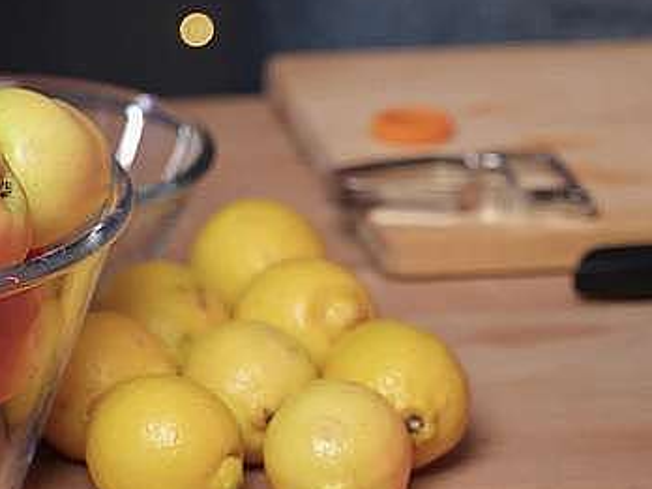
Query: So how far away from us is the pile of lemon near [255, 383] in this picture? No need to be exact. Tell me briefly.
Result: Close to 138 cm.
